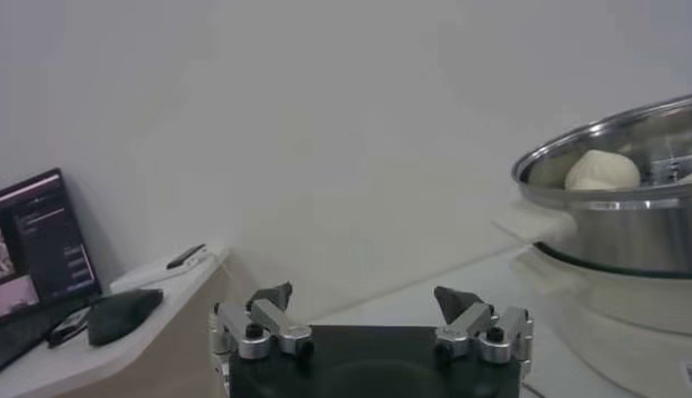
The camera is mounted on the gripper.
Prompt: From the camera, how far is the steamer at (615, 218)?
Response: 0.282 m.

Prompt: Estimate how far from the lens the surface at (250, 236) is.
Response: 0.701 m.

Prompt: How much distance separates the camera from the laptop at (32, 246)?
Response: 0.686 m.

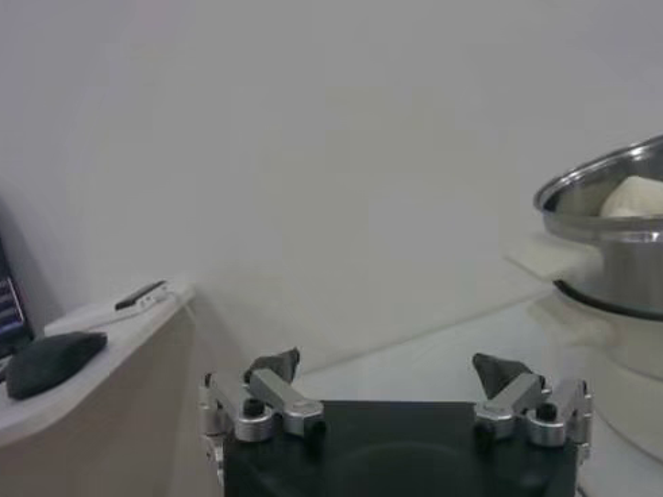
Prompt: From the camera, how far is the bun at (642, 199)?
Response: 0.403 m.

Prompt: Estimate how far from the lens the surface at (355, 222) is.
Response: 0.676 m.

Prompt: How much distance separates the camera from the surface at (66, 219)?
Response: 0.710 m.

